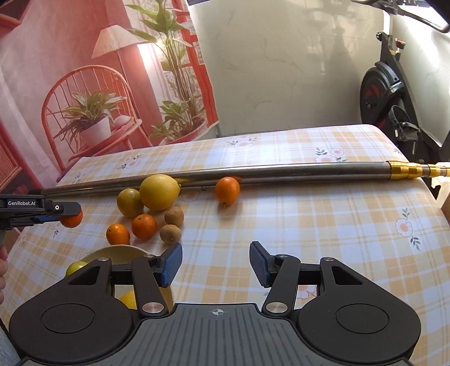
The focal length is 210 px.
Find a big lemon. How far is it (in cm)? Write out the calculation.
Position in the image: (158, 191)
Endpoints: (148, 207), (168, 176)
Size in pixels = sqrt((168 - 148)^2 + (207 - 176)^2) = 37 px
True size ≈ 5.8 cm
Depth = focal length * true size / size in pixels = 210 * 5.8 / 37 = 32.9 cm
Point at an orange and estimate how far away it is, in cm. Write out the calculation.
Position in the image: (144, 225)
Endpoints: (135, 217), (153, 235)
Size in pixels = sqrt((153 - 135)^2 + (235 - 217)^2) = 25 px
True size ≈ 3.6 cm
Depth = focal length * true size / size in pixels = 210 * 3.6 / 25 = 30.2 cm
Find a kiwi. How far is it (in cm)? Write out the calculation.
Position in the image: (174, 216)
Endpoints: (165, 213), (183, 218)
Size in pixels = sqrt((183 - 165)^2 + (218 - 213)^2) = 19 px
True size ≈ 2.7 cm
Depth = focal length * true size / size in pixels = 210 * 2.7 / 19 = 29.8 cm
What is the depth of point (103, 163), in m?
0.54
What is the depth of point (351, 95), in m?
1.08
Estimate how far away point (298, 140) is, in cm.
39.6
